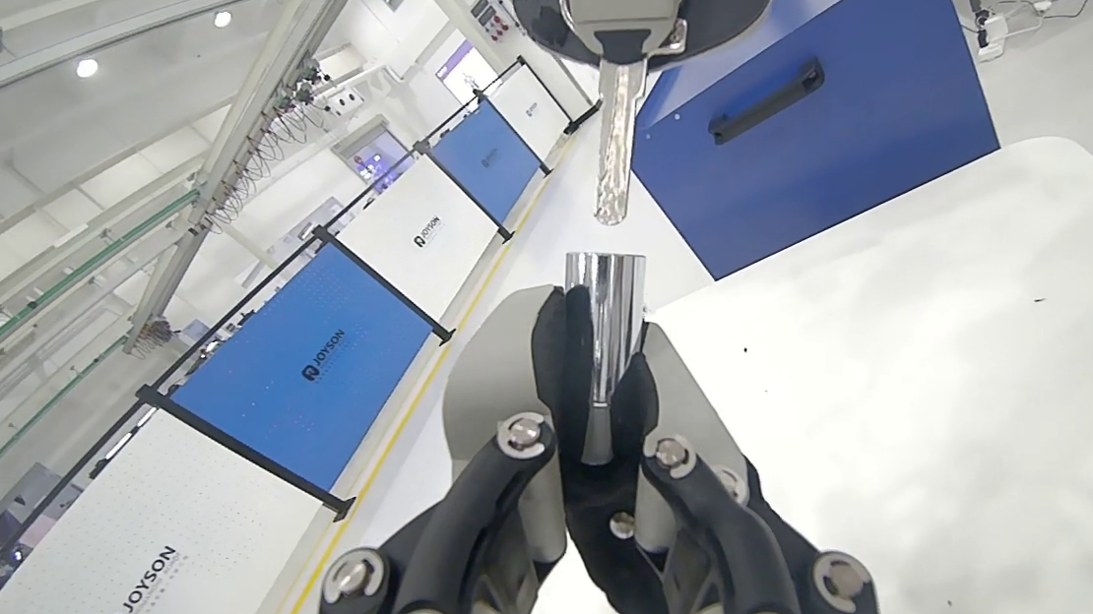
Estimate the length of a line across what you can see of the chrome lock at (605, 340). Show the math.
Real size: about 4.7 cm
Endpoints: (605, 252), (605, 460)
Size in the image = 460 - 252 = 208 px
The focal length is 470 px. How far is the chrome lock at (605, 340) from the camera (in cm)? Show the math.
Distance = focal length * real size / size in the image = 470 * 4.7 / 208 = 10.6 cm
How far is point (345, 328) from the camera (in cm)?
321.9
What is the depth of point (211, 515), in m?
2.42
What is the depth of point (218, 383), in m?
2.62
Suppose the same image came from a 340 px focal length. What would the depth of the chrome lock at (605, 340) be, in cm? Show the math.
Distance = focal length * real size / size in the image = 340 * 4.7 / 208 = 7.7 cm
